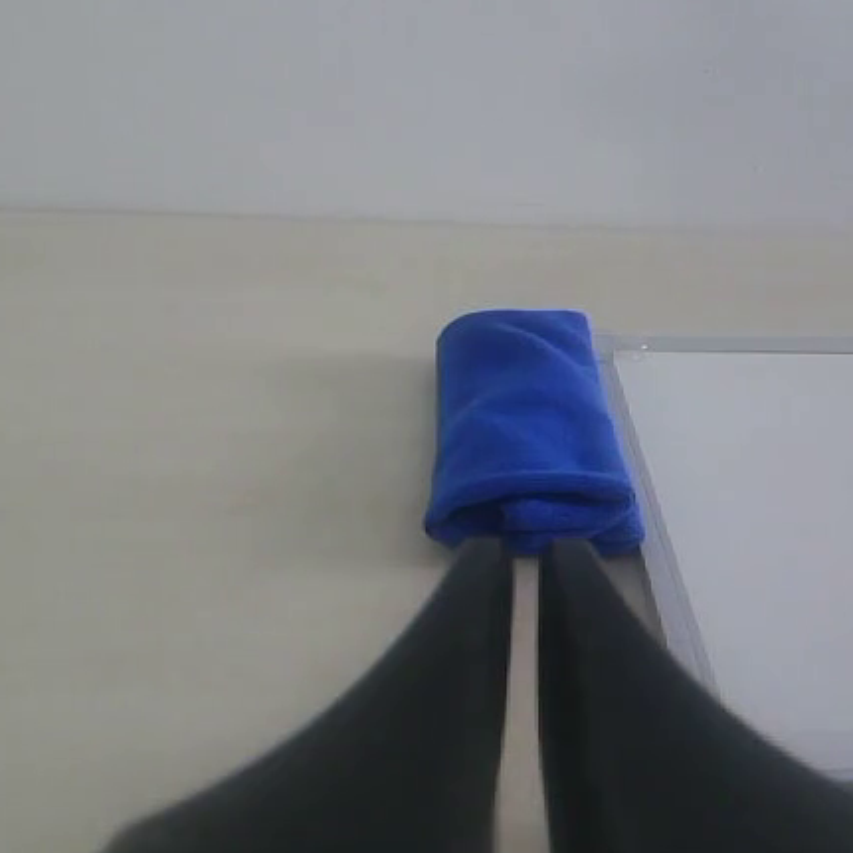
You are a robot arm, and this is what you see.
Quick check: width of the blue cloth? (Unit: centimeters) 7.9 cm
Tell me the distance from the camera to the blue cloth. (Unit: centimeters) 39.4 cm
